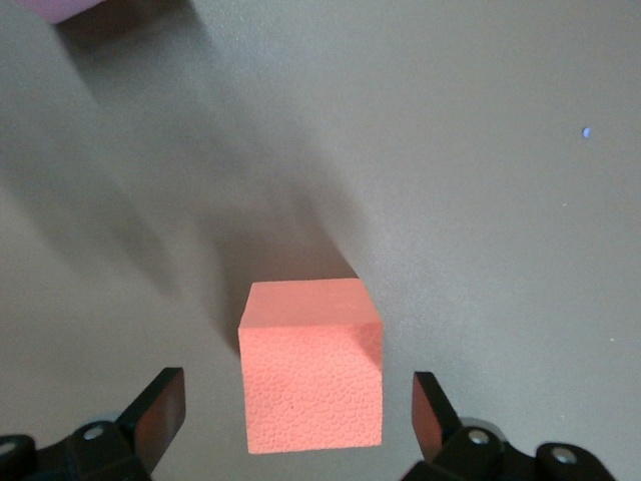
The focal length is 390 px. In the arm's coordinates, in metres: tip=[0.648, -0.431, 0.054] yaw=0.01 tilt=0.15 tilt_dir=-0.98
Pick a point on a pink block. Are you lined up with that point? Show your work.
Pink block: pixel (310, 335)
Where the gripper would land: (299, 391)
Error right in the picture ≈ 0.005 m
Error up in the picture ≈ 0.028 m
Picture right, in the arm's axes = (cos(yaw), sin(yaw)) = (cos(0.01), sin(0.01)) = (1.000, 0.010)
Picture up, in the arm's axes = (-sin(yaw), cos(yaw)) = (-0.010, 1.000)
Move = error right * picture right + error up * picture up = 0.005 * (1.000, 0.010) + 0.028 * (-0.010, 1.000) = (0.005, 0.028) m
New position = tip + move = (0.648, -0.431) + (0.005, 0.028) = (0.653, -0.403) m
Length of the move = sqrt(0.005^2 + 0.028^2) = 0.028 m
Lined up (within 0.02 m)? 0.028 >= 0.02, so no
